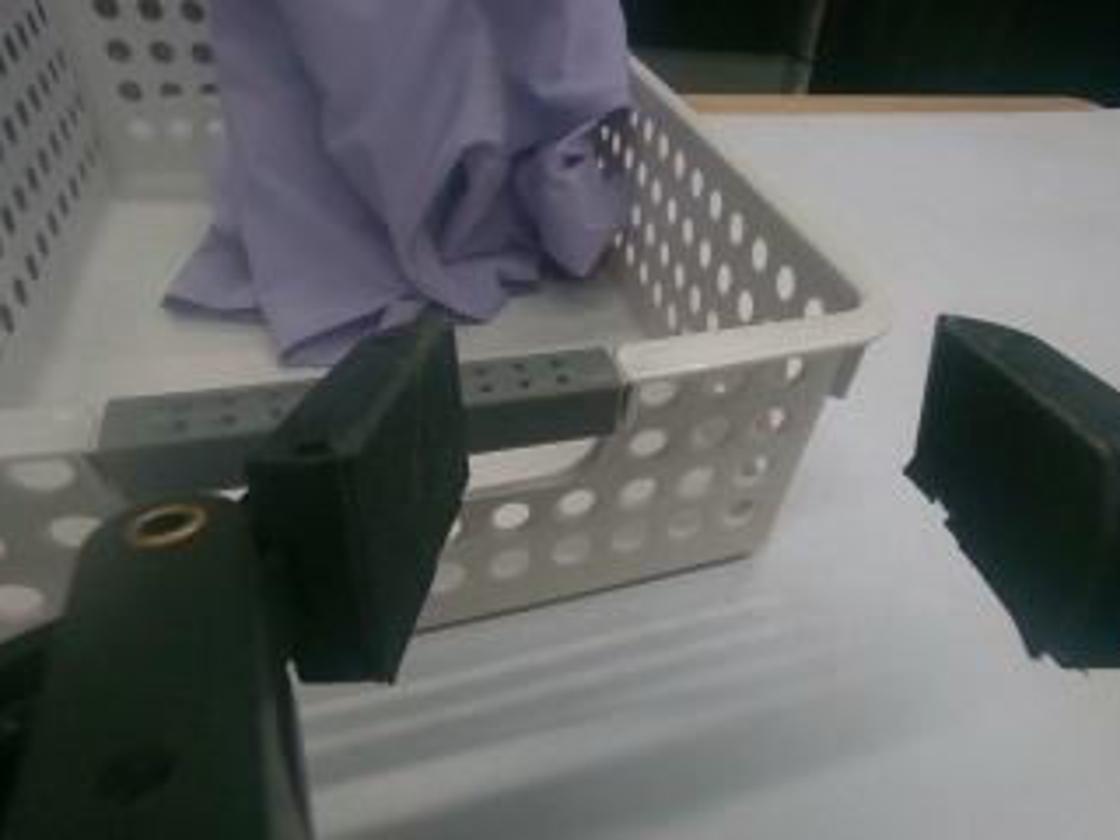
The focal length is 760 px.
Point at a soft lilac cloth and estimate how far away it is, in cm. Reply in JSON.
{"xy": [411, 180], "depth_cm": 24.3}
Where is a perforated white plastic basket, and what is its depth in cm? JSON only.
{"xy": [64, 85], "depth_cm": 29.0}
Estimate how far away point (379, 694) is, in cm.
17.3
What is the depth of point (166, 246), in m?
0.30
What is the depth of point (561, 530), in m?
0.17
